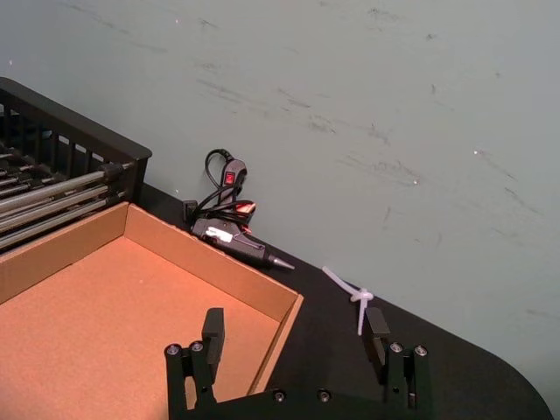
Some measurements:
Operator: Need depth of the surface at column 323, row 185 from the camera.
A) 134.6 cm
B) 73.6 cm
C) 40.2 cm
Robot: C)
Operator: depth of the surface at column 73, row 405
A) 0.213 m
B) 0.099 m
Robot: A)
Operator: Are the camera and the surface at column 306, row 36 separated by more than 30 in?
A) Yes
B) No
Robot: B)
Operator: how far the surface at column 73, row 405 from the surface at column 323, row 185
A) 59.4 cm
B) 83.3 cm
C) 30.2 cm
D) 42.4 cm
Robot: C)
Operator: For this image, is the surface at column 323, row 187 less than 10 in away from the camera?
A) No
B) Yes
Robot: A)
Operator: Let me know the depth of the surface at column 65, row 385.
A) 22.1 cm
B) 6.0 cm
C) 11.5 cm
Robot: A)
